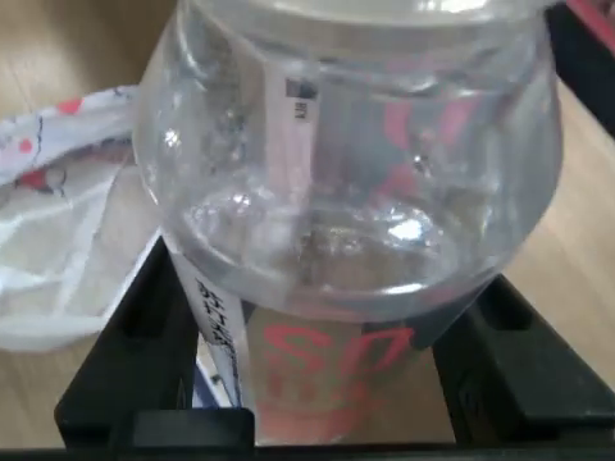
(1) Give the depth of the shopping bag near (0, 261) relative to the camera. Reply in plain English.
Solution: Roughly 35 centimeters from the viewpoint.
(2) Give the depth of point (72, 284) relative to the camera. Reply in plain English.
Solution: Roughly 37 centimeters from the viewpoint.
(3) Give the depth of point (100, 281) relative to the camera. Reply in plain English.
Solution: Roughly 38 centimeters from the viewpoint.
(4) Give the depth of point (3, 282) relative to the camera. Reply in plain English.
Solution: Roughly 34 centimeters from the viewpoint.
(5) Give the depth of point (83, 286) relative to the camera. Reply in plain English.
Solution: Roughly 37 centimeters from the viewpoint.
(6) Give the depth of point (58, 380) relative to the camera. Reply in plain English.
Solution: Roughly 33 centimeters from the viewpoint.
